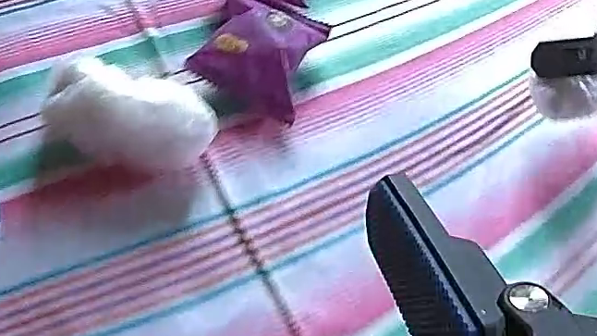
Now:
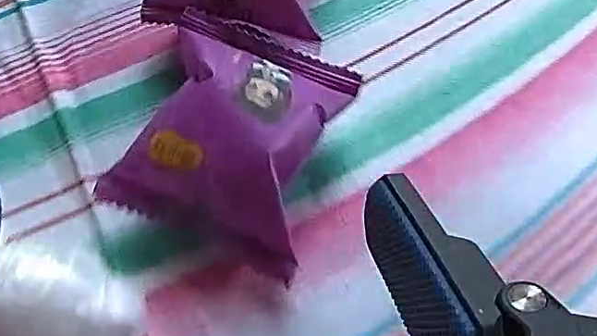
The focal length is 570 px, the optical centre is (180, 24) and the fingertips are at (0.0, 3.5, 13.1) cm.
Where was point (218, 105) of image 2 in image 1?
[254, 22]
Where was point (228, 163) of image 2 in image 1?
[260, 49]
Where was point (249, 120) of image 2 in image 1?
[271, 33]
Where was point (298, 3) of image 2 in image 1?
out of view
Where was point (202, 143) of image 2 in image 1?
[246, 39]
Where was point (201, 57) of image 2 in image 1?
[242, 5]
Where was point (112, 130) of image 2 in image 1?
[183, 50]
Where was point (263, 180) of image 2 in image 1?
[279, 63]
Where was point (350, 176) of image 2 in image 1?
[327, 83]
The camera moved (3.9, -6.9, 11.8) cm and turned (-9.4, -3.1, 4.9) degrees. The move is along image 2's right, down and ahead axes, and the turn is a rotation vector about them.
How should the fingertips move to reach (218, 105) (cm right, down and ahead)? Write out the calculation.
Same point in image 1: (254, 22)
Lens distortion: small
With the camera's turn undone = (254, 22) rotated by (9.4, 3.1, -4.9) degrees = (282, -81)
Shift in y = -81 − 105 = -186 px
Pixels from centre = -81 − 24 = -105 px
Depth = (focal length × move down − pixels from centre × move ahead) ÷ shift = (570 × (-6.9) − (-105) × 11.8) ÷ (-186) = (-3933 − (-1239)) ÷ (-186) = -2694 ÷ (-186) = 14.5 cm
Right of the camera = (x − centre x) × depth ÷ focal length = (218 − 180) × 14.5 ÷ 570 = 1.0 cm
Down from the camera = (y − centre y) × depth ÷ focal length = (105 − 24) × 14.5 ÷ 570 = 2.1 cm
From the fingertips = (right, down, depth) − fingertips = (1.0, 2.1, 14.5) − (0.0, 3.5, 13.1) = (1.0, -1.4, 1.4) cm
If I closed now, would that point be between the fingertips? no
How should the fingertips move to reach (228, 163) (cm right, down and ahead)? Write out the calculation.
Same point in image 1: (260, 49)
Lens distortion: small
With the camera's turn undone = (260, 49) rotated by (9.4, 3.1, -4.9) degrees = (290, -53)
Shift in y = -53 − 163 = -216 px
Pixels from centre = -53 − 24 = -77 px
Depth = (focal length × move down − pixels from centre × move ahead) ÷ shift = (570 × (-6.9) − (-77) × 11.8) ÷ (-216) = (-3933 − (-908.6)) ÷ (-216) = -3024.4 ÷ (-216) = 14.0 cm
Right of the camera = (x − centre x) × depth ÷ focal length = (228 − 180) × 14.0 ÷ 570 = 1.2 cm
Down from the camera = (y − centre y) × depth ÷ focal length = (163 − 24) × 14.0 ÷ 570 = 3.4 cm
From the fingertips = (right, down, depth) − fingertips = (1.2, 3.4, 14.0) − (0.0, 3.5, 13.1) = (1.2, -0.1, 0.9) cm
If I closed now, would that point be between the fingertips? maybe
